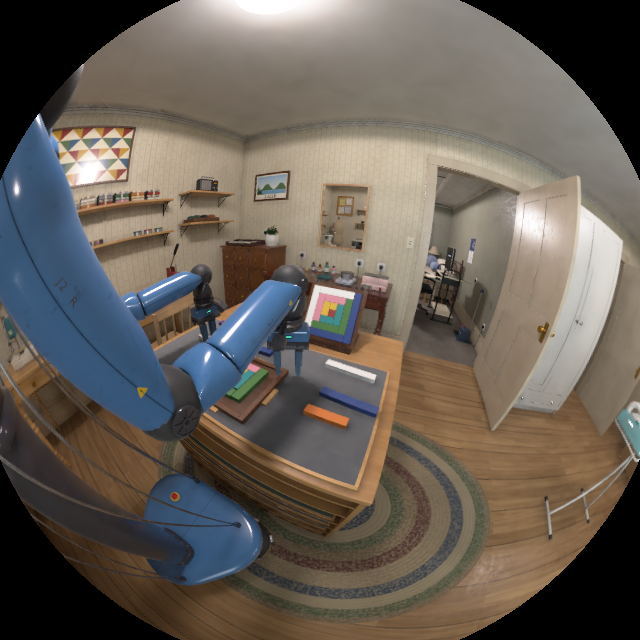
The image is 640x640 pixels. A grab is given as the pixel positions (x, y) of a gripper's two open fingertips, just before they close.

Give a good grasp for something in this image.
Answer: [[352, 416], [363, 397]]

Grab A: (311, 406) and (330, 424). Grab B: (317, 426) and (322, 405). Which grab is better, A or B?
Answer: B

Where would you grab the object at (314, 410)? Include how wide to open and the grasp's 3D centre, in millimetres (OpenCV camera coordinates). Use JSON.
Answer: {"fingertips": [[315, 426], [335, 411]], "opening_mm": 67, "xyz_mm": [14, 226, 447]}

